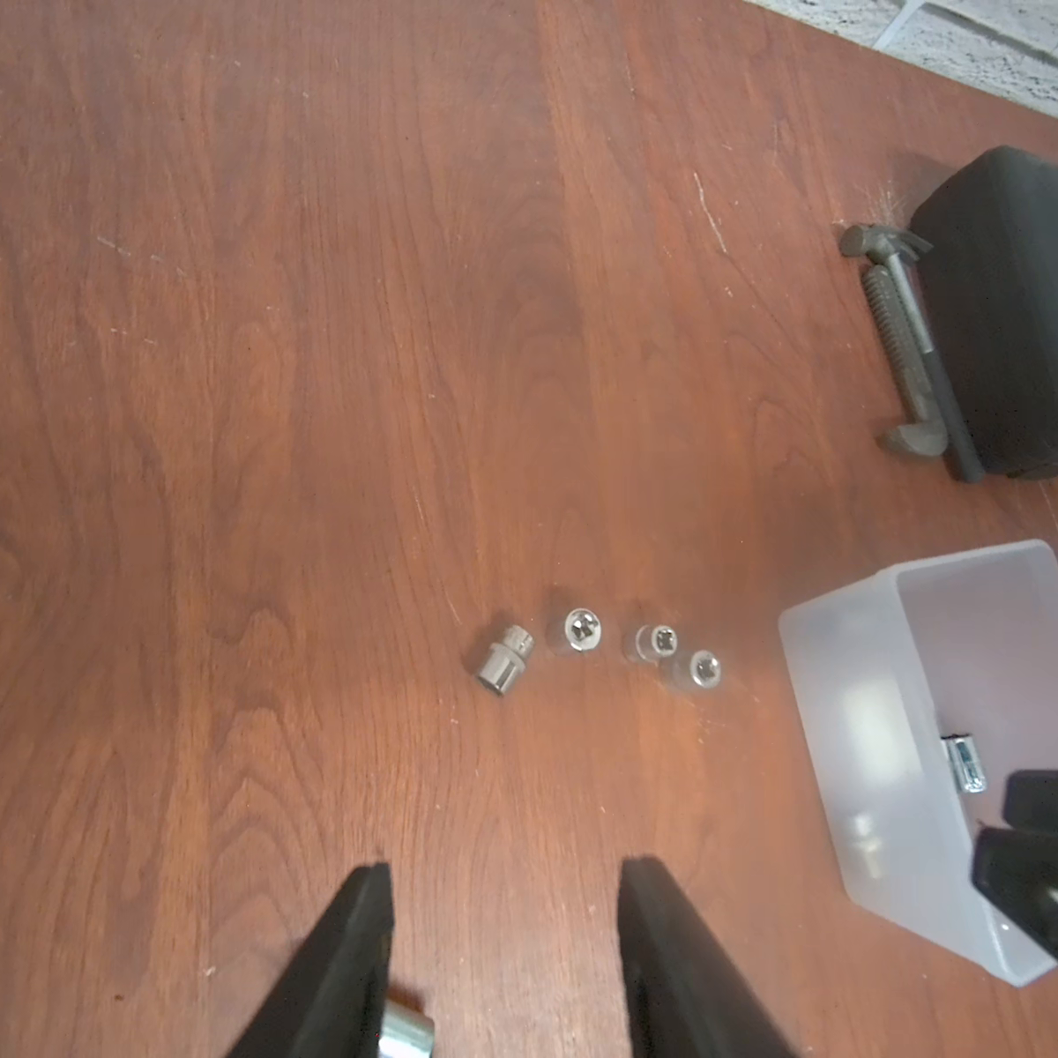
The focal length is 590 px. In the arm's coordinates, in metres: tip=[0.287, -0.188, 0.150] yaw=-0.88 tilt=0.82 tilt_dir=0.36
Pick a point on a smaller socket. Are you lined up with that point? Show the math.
Smaller socket: at (502, 666)
Spot straight below the gripper: (386, 797)
Gap right in the picture ≈ 0.041 m
Gap up in the picture ≈ 0.044 m
Picture right, in the arm's axes = (cos(yaw), sin(yaw)) = (cos(-0.88), sin(-0.88)) = (0.637, -0.771)
Picture up, in the arm's axes = (-sin(yaw), cos(yaw)) = (0.771, 0.637)
Move = gap right × picture right + gap up × picture up = 0.041 × (0.637, -0.771) + 0.044 × (0.771, 0.637) = (0.060, -0.004) m
New position = tip + move = (0.287, -0.188) + (0.060, -0.004) = (0.347, -0.192) m
Distance to move = √(0.060² + (-0.004)²) = 0.060 m
Lined up (within 0.02 m)? 0.060 ≥ 0.02, so no
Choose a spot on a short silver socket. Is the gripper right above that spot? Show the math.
Short silver socket: at (691, 670)
Spot straight below the gripper: (386, 797)
Gap right in the picture ≈ 0.124 m
Gap up in the picture ≈ 0.045 m
Picture right, in the arm's axes = (cos(yaw), sin(yaw)) = (cos(-0.88), sin(-0.88)) = (0.637, -0.771)
Picture up, in the arm's axes = (-sin(yaw), cos(yaw)) = (0.771, 0.637)
Move = gap right × picture right + gap up × picture up = 0.124 × (0.637, -0.771) + 0.045 × (0.771, 0.637) = (0.114, -0.067) m
New position = tip + move = (0.287, -0.188) + (0.114, -0.067) = (0.401, -0.255) m
Distance to move = √(0.114² + (-0.067)²) = 0.132 m
Lined up (within 0.02 m)? 0.132 ≥ 0.02, so no
